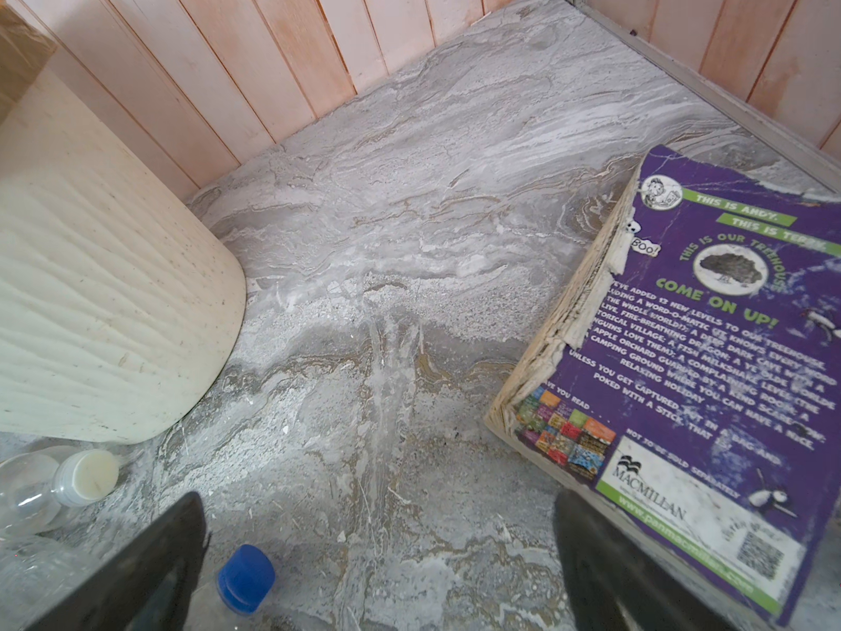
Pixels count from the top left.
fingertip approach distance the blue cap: 0.06m.
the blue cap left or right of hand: Left.
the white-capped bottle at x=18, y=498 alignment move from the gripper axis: 0.29m left and 0.17m down.
